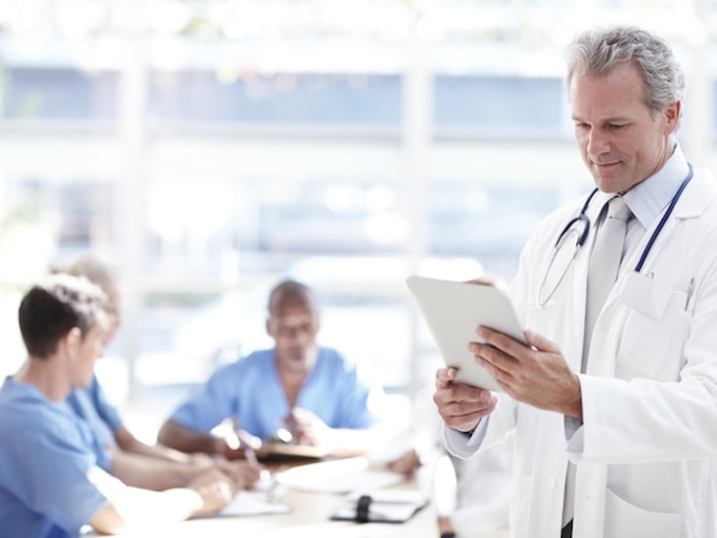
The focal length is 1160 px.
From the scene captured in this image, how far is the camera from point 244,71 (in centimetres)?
617

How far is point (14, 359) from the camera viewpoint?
615 cm

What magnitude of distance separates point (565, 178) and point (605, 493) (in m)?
4.29

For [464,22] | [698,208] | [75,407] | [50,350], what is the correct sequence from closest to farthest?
[698,208] → [50,350] → [75,407] → [464,22]

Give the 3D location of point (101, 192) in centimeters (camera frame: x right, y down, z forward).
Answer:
(-139, -41, 624)

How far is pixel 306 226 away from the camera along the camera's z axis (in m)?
6.24

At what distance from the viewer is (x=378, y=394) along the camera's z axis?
4540 mm

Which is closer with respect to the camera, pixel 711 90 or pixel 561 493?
pixel 561 493

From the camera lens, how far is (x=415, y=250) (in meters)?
6.19

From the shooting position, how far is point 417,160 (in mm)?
6170

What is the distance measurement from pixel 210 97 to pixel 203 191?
51 cm

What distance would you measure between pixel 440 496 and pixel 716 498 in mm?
2781

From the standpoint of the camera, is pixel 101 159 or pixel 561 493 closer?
pixel 561 493

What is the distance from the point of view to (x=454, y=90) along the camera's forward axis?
6.20 meters

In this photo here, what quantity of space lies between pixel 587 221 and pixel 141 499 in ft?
4.98

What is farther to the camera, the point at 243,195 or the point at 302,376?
the point at 243,195

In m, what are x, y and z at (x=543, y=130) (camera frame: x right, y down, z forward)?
(0.99, -0.74, 6.21)

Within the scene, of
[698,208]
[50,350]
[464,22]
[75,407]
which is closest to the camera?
[698,208]

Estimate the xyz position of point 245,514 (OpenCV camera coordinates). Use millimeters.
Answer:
(-312, 677, 3201)

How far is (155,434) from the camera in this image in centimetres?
492

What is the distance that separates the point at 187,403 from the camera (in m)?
4.40

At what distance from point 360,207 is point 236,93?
0.90 meters

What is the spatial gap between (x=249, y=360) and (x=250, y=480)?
1.00m
